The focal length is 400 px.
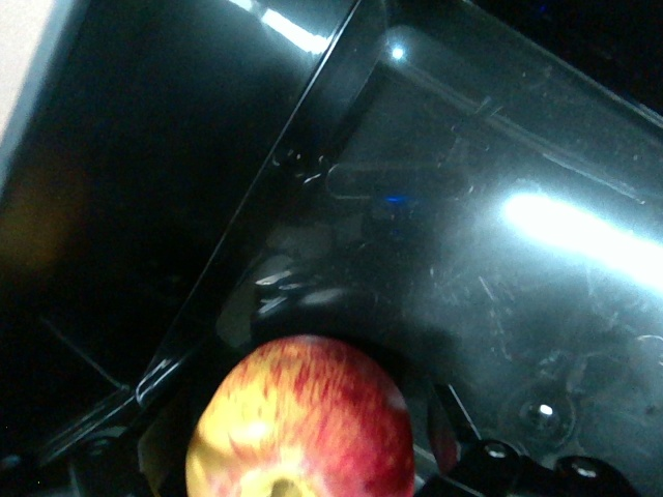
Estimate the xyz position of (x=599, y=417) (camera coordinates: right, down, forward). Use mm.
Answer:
(104, 65, 156)

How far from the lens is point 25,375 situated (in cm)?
11.0

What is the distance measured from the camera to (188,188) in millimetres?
126

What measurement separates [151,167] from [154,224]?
0.023 metres

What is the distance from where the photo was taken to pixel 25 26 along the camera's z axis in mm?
172

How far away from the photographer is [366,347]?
0.168 m

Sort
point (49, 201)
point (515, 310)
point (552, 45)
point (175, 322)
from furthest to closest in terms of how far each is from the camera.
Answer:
point (175, 322)
point (515, 310)
point (552, 45)
point (49, 201)

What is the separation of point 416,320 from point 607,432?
86 millimetres

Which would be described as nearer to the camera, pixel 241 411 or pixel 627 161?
pixel 241 411

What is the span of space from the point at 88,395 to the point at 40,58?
13.1 centimetres

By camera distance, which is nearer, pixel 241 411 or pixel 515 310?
pixel 241 411

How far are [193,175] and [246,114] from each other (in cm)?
2.7

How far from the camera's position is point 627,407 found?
0.153 m

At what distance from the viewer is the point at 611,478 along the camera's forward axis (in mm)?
93

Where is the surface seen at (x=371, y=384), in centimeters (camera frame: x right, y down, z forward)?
(1.1, 4.1, 12.5)

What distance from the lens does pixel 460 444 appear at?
11.4 cm

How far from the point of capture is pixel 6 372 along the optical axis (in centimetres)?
10.2

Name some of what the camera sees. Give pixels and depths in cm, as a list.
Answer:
- red-and-yellow streaked apple (300, 425): 10.8 cm
